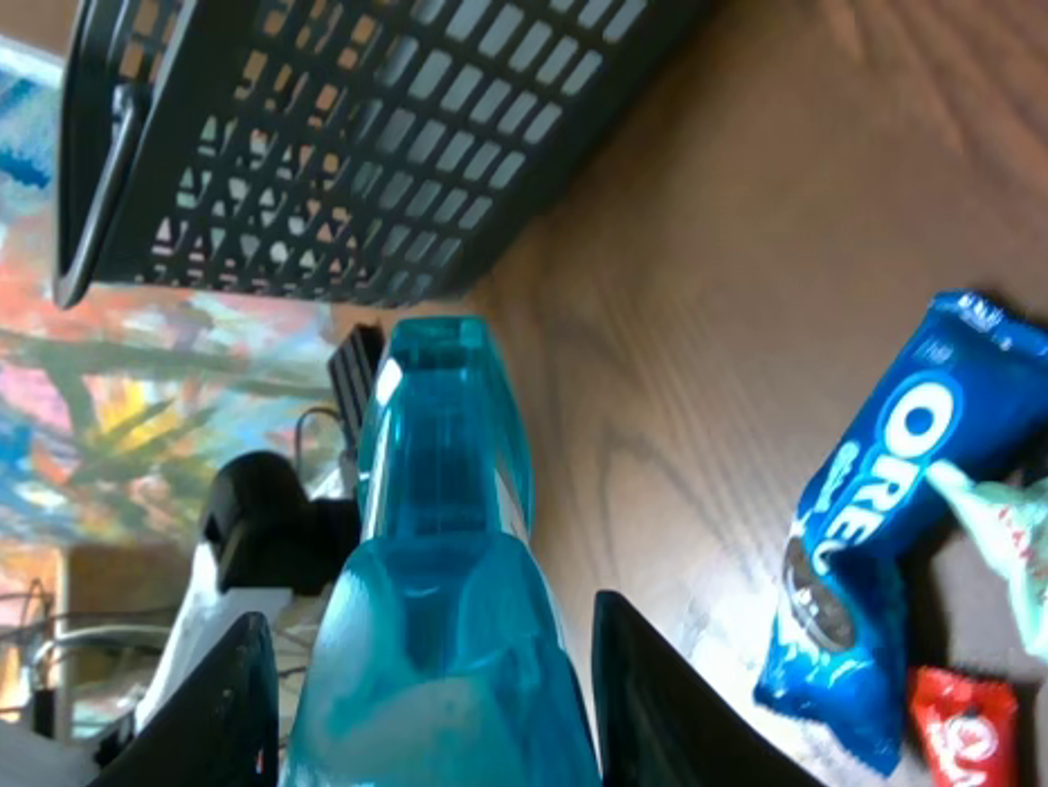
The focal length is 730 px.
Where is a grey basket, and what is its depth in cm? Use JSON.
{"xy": [320, 147], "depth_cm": 39.6}
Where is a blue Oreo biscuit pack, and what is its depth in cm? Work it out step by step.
Location: (990, 378)
Opposite edges: (803, 715), (1015, 319)
Apparent span = sqrt((1015 - 803)^2 + (715 - 319)^2) = 449 px
Real span ≈ 17.9 cm
Distance = focal length * real span / apparent span = 730 * 17.9 / 449 = 29.1 cm
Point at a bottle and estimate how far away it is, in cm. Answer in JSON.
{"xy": [439, 722], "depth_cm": 6.9}
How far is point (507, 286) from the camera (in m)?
0.528
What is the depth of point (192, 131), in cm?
35.5
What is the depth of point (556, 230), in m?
0.495
